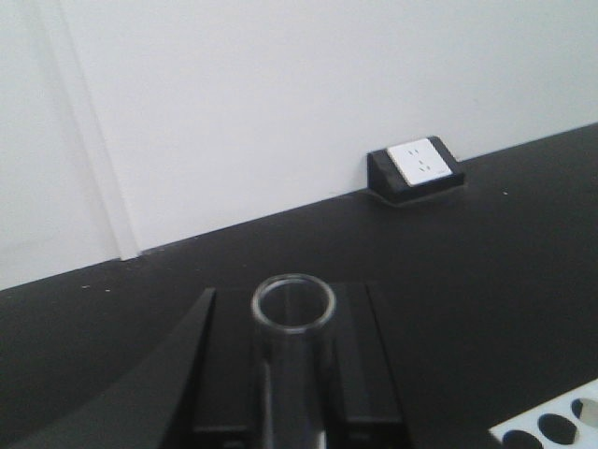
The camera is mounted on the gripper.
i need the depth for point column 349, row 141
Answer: 80.5 cm
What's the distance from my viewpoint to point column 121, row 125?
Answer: 65.2 cm
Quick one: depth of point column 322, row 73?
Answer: 73.8 cm
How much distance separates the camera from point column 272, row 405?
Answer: 8.9 cm
